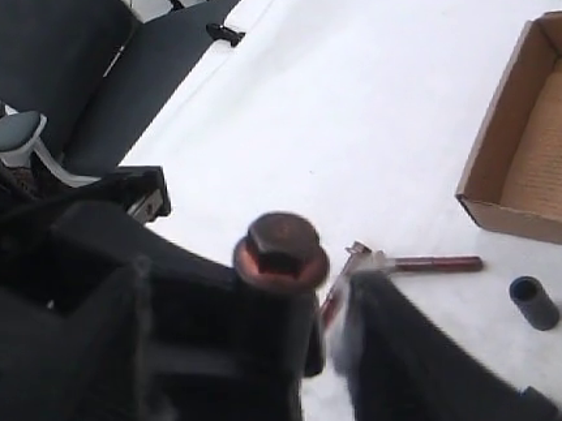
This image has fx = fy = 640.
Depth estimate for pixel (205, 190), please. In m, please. Pixel (205, 190) sits about 0.616 m away.
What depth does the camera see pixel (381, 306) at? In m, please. The depth is 0.105 m.
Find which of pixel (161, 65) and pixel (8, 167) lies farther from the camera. Looks like pixel (8, 167).
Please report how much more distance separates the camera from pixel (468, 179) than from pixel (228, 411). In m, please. My estimate is 0.272 m.
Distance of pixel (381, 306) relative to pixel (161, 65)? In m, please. They're about 1.450 m apart.
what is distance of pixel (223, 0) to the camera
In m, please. About 1.476 m.
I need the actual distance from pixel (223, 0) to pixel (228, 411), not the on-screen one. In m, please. It comes to 1.450 m.
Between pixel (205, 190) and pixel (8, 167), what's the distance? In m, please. approx 1.541 m
